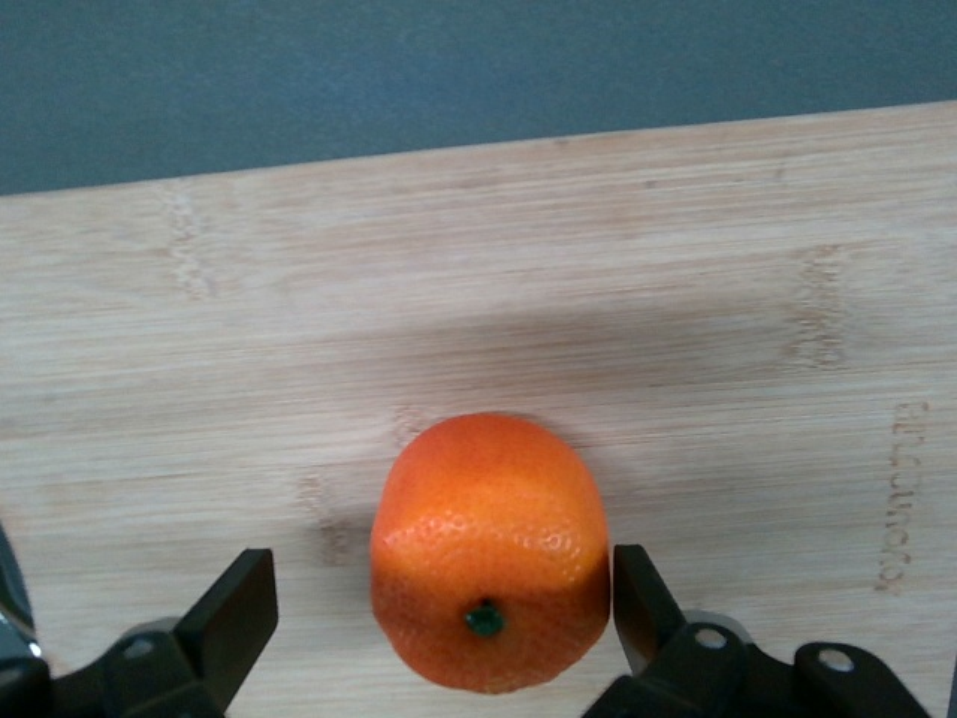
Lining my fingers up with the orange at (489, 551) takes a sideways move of 0.5 inches to the right.
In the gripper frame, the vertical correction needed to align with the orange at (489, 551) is 0.9 inches up.
